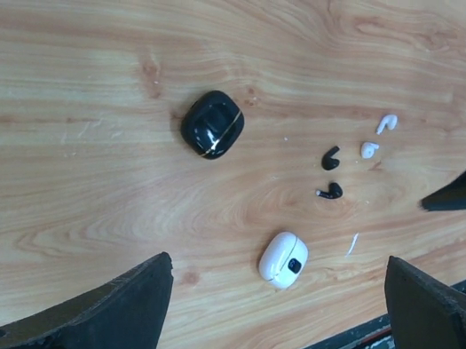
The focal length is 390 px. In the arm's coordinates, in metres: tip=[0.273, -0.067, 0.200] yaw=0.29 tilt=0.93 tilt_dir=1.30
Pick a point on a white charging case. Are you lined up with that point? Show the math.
White charging case: at (285, 255)
Spot straight below the gripper: (134, 209)
Error right in the image ≈ 0.136 m
Error up in the image ≈ -0.051 m
Image right, in the arm's axes = (cos(yaw), sin(yaw)) = (cos(0.29), sin(0.29)) = (0.958, 0.286)
Image up, in the arm's axes = (-sin(yaw), cos(yaw)) = (-0.286, 0.958)
Move = error right × image right + error up × image up = 0.136 × (0.958, 0.286) + (-0.051) × (-0.286, 0.958) = (0.145, -0.010) m
Goal = tip + move = (0.273, -0.067) + (0.145, -0.010) = (0.418, -0.077) m
Length of the move = √(0.145² + (-0.010)²) = 0.145 m
Lined up (within 0.02 m)? 0.145 ≥ 0.02, so no
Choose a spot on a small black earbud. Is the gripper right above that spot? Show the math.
Small black earbud: at (329, 163)
Spot straight below the gripper: (134, 209)
Error right in the image ≈ 0.201 m
Error up in the image ≈ 0.037 m
Image right, in the arm's axes = (cos(yaw), sin(yaw)) = (cos(0.29), sin(0.29)) = (0.958, 0.286)
Image up, in the arm's axes = (-sin(yaw), cos(yaw)) = (-0.286, 0.958)
Move = error right × image right + error up × image up = 0.201 × (0.958, 0.286) + 0.037 × (-0.286, 0.958) = (0.182, 0.093) m
Goal = tip + move = (0.273, -0.067) + (0.182, 0.093) = (0.455, 0.026) m
Length of the move = √(0.182² + 0.093²) = 0.204 m
Lined up (within 0.02 m)? 0.204 ≥ 0.02, so no
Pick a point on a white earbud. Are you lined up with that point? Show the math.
White earbud: at (368, 146)
Spot straight below the gripper: (134, 209)
Error right in the image ≈ 0.262 m
Error up in the image ≈ 0.057 m
Image right, in the arm's axes = (cos(yaw), sin(yaw)) = (cos(0.29), sin(0.29)) = (0.958, 0.286)
Image up, in the arm's axes = (-sin(yaw), cos(yaw)) = (-0.286, 0.958)
Move = error right × image right + error up × image up = 0.262 × (0.958, 0.286) + 0.057 × (-0.286, 0.958) = (0.235, 0.130) m
Goal = tip + move = (0.273, -0.067) + (0.235, 0.130) = (0.508, 0.063) m
Length of the move = √(0.235² + 0.130²) = 0.269 m
Lined up (within 0.02 m)? 0.269 ≥ 0.02, so no
